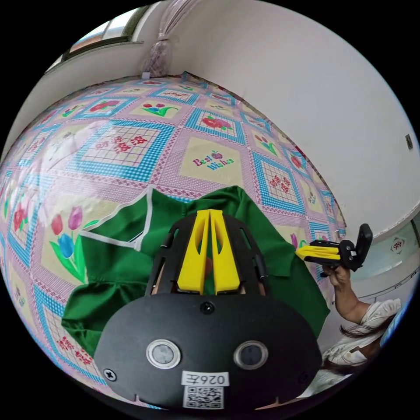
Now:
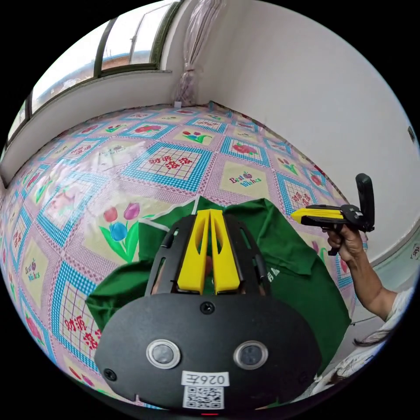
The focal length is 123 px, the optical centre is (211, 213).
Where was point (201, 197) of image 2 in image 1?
[154, 188]
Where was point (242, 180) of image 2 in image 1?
[209, 162]
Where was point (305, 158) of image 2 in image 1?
[285, 137]
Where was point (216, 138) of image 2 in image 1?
[182, 111]
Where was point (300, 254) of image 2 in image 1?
[278, 254]
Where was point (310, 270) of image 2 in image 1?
[289, 271]
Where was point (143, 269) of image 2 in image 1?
[95, 292]
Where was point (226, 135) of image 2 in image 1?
[196, 107]
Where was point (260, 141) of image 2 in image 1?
[235, 115]
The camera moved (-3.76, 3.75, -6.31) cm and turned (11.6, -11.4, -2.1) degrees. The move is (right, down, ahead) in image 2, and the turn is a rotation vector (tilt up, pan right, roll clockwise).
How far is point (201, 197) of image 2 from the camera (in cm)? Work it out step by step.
In image 1: (154, 188)
Lens distortion: too large to triangulate
Depth ≈ 30.0 cm
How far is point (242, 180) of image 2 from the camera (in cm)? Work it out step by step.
In image 1: (209, 162)
Lens distortion: small
With the camera's turn undone = (209, 162) rotated by (-11.6, 11.4, 2.1) degrees = (235, 189)
Parallax in y = 189 - 180 = 9 px, too small to triangulate
Depth ≈ 37.8 cm
